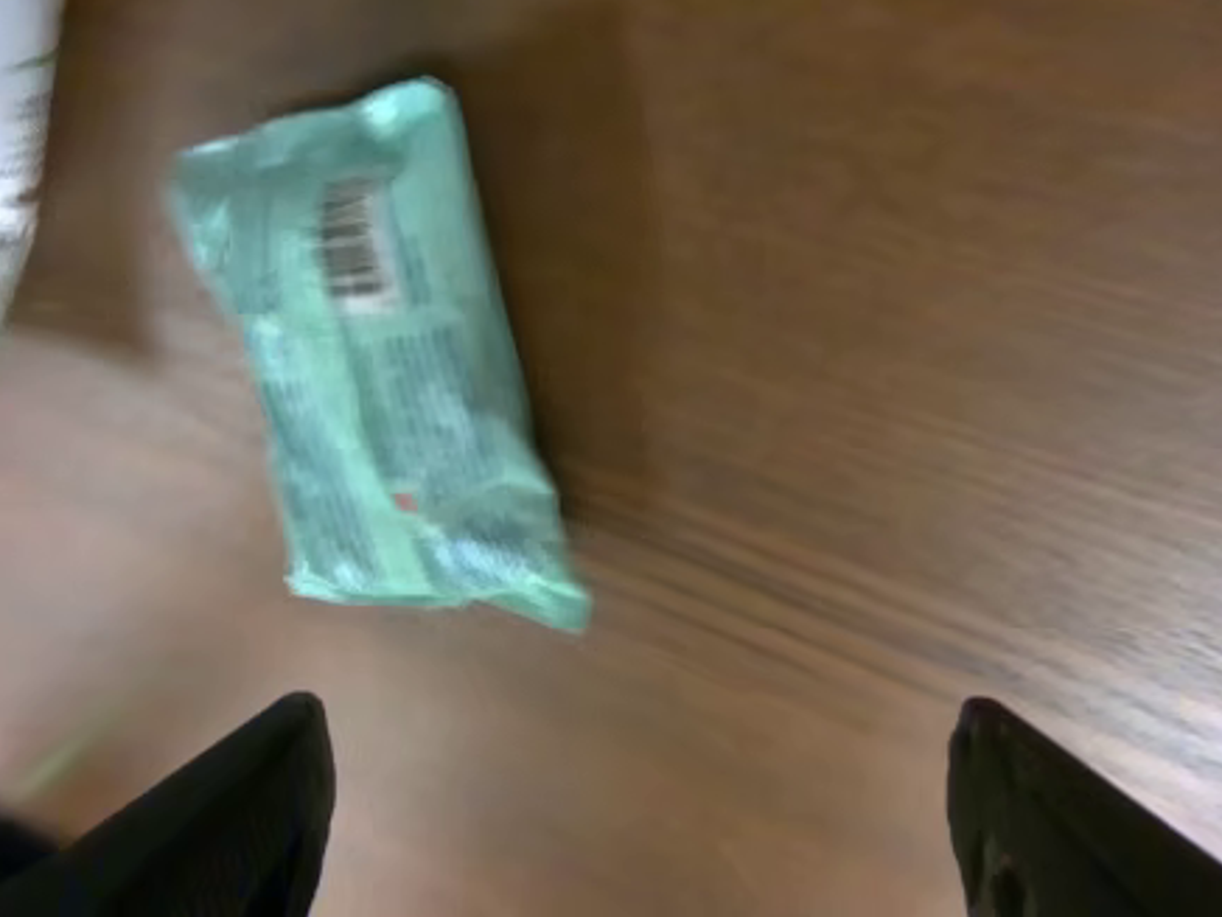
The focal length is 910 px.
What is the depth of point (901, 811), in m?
0.231
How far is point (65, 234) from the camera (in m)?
0.258
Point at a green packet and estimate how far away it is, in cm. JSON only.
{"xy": [326, 208], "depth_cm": 17.4}
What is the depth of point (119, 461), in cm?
29.7
